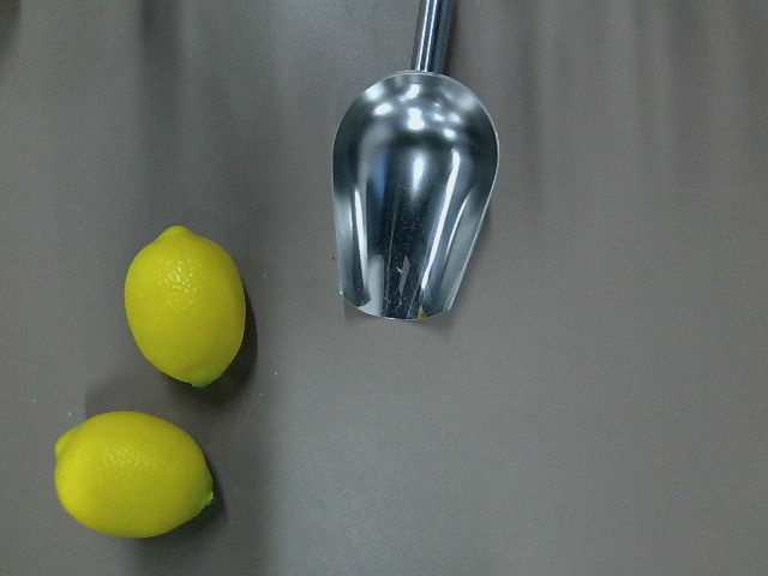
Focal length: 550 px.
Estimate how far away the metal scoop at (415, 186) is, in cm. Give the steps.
True size ≈ 16.8 cm
Edge pixels: (415, 39), (415, 318)
Apparent size = 318 − 39 = 279 px
Distance from the camera = focal length × true size ÷ apparent size = 550 × 16.8 ÷ 279 = 33.1 cm
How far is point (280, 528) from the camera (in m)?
0.368
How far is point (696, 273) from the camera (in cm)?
37.1
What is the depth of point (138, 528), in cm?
31.4
